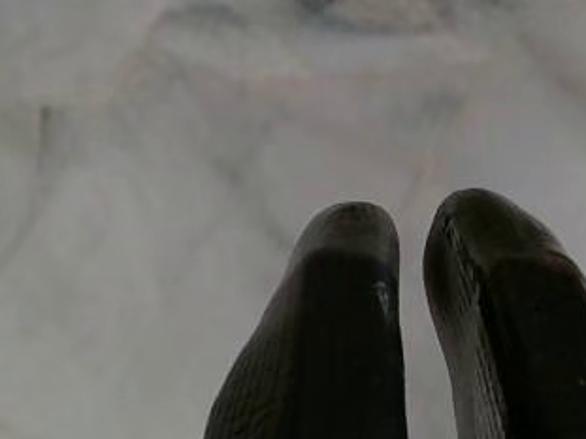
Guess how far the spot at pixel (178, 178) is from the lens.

Close to 77.4 cm.

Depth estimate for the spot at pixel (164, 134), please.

Somewhere near 78.9 cm.

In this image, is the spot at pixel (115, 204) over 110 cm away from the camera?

no

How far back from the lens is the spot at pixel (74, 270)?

Depth: 75.9 cm.

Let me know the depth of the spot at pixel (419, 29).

About 79.7 cm.

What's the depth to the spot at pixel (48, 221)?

It's 77.7 cm away.

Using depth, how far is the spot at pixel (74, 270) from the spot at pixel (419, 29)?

Around 42.6 cm.

